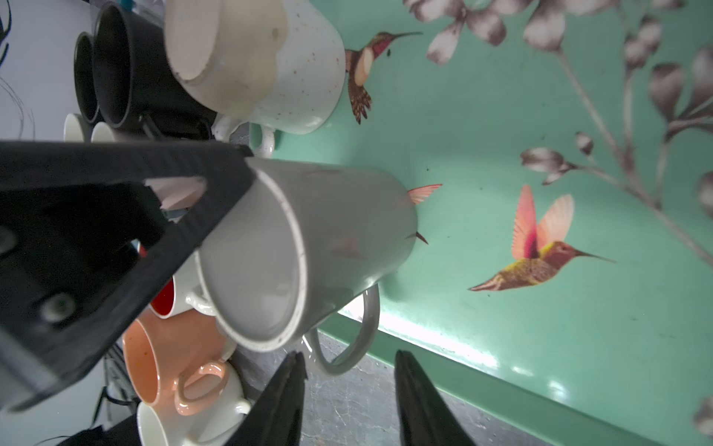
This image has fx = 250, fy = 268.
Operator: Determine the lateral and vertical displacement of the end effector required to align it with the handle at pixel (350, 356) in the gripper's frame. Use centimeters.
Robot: 0.2 centimeters right; 4.3 centimeters down
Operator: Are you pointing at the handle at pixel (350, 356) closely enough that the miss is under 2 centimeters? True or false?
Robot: false
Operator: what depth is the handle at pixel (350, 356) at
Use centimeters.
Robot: 14.5 centimeters
